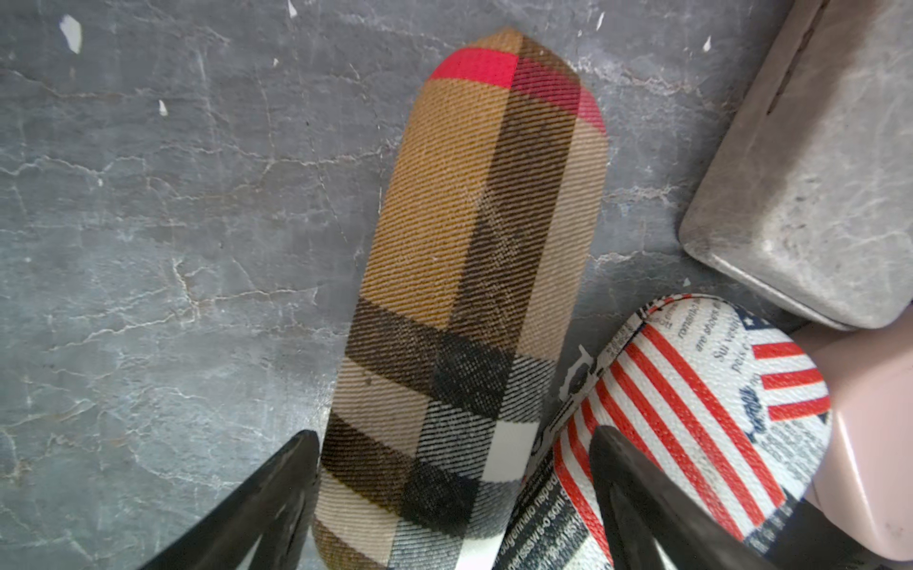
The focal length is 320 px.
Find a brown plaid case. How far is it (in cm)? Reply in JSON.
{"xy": [470, 296], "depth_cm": 8.0}
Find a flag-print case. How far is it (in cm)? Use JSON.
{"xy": [692, 394], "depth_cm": 9.3}
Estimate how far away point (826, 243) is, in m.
0.090
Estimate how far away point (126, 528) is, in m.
0.125
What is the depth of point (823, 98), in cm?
8.6
